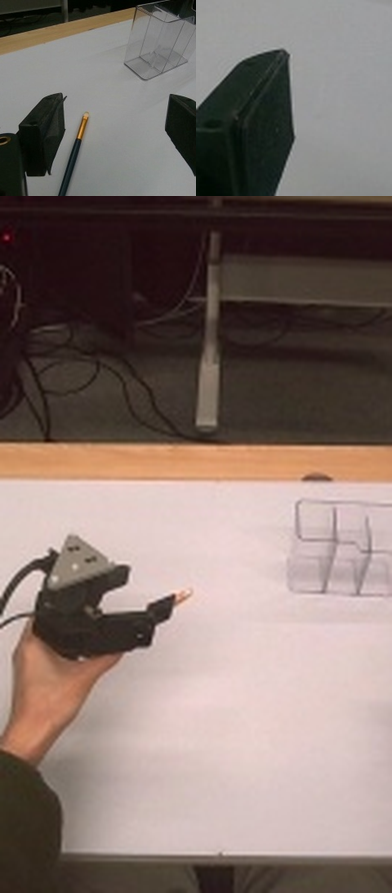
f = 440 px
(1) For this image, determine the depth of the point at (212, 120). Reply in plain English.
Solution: From the lens, the point at (212, 120) is about 7.6 cm away.
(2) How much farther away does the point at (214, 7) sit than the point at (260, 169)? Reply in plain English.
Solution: The depth of the point at (214, 7) exceeds that of the point at (260, 169) by 19.9 cm.
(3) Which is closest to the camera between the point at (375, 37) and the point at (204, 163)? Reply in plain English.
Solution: From the camera's viewpoint, the closer of the point at (375, 37) and the point at (204, 163) is the point at (204, 163).
